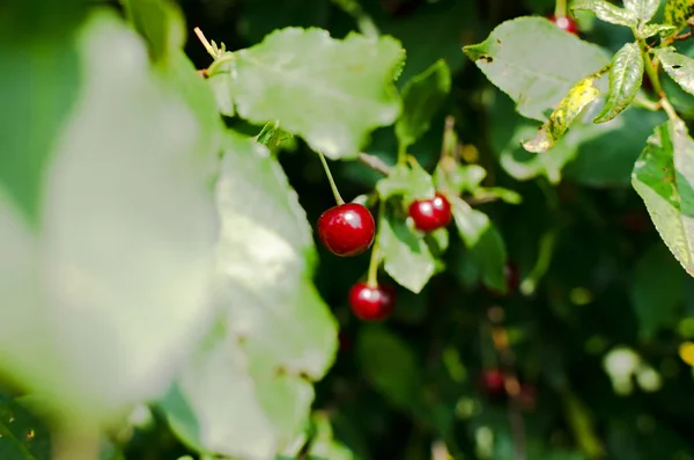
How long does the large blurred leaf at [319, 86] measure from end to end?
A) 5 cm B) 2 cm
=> A
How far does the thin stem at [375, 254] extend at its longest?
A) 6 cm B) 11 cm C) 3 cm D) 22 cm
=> C
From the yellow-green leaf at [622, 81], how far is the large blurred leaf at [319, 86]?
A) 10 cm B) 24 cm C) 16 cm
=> A
